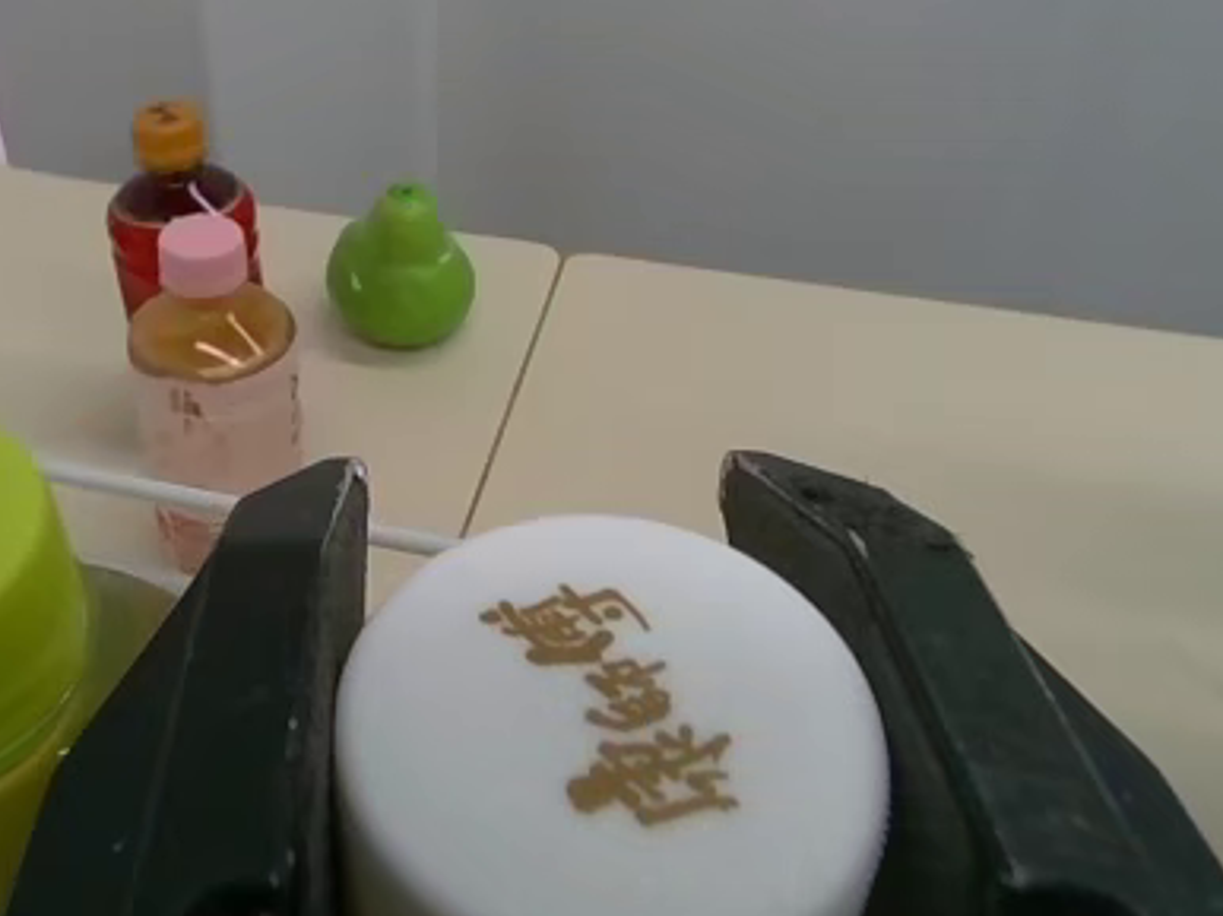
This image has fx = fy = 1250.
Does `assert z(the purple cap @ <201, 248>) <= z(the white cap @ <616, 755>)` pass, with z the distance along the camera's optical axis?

no

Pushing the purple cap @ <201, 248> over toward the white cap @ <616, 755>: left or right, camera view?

right

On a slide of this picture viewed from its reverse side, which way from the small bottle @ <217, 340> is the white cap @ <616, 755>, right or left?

left

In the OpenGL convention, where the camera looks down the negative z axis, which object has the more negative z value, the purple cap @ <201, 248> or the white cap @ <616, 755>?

the purple cap

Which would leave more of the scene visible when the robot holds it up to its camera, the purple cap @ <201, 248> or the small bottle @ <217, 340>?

the purple cap

